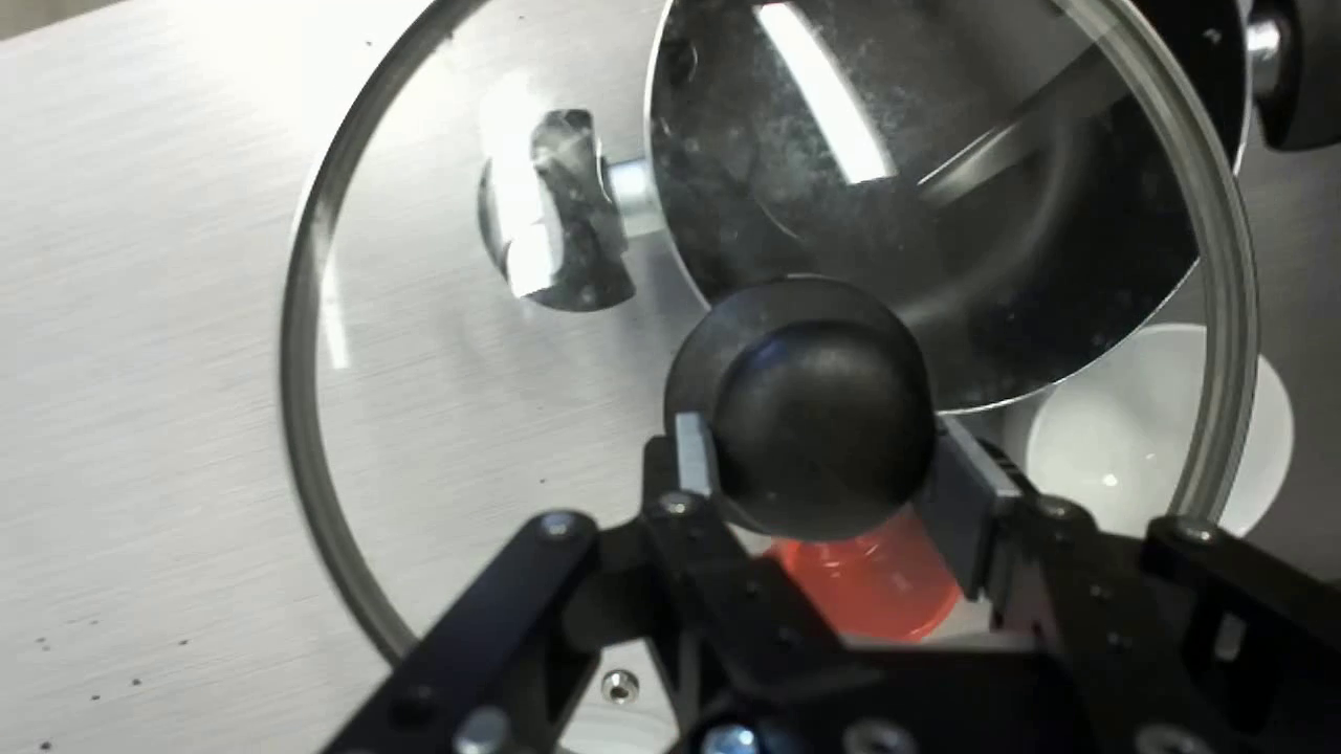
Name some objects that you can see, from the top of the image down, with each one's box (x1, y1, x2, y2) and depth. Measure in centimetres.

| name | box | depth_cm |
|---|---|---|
| white bowl | [1004, 324, 1294, 536] | 44.6 |
| red plastic cup | [769, 506, 961, 642] | 44.6 |

